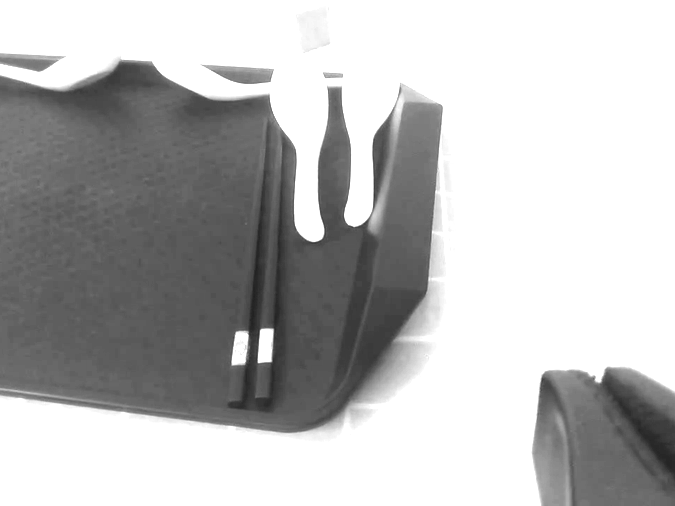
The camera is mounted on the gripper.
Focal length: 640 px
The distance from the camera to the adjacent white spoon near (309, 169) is 39cm.
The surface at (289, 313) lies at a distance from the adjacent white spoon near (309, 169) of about 11cm.
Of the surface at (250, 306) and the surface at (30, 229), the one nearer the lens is the surface at (250, 306).
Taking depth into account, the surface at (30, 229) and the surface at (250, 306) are 15cm apart.
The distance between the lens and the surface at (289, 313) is 31cm.
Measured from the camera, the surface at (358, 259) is 34cm away.
